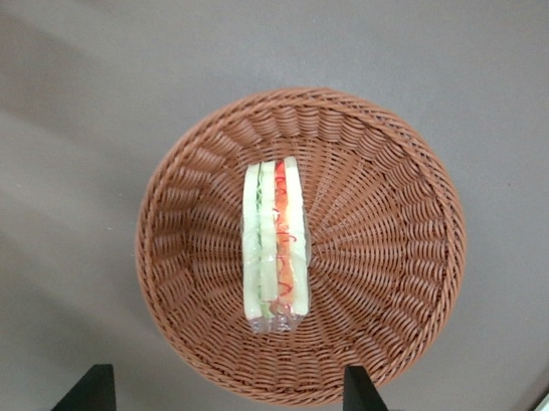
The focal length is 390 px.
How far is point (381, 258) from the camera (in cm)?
38.2
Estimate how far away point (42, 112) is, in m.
0.389
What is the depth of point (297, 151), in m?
0.368
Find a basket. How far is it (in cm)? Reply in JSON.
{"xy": [389, 251], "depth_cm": 38.1}
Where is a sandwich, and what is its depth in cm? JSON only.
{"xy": [278, 251], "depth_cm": 30.0}
